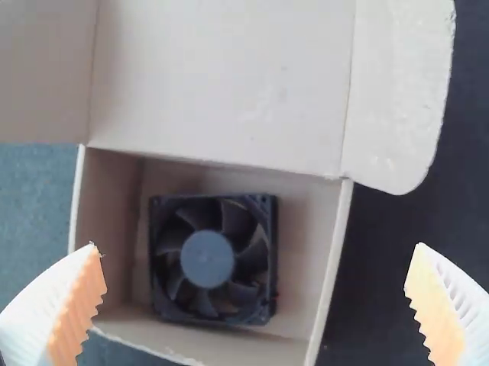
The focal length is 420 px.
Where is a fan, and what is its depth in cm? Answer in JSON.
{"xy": [210, 260], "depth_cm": 30.3}
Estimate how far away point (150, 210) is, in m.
0.311
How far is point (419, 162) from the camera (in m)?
0.146
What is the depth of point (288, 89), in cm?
22.0
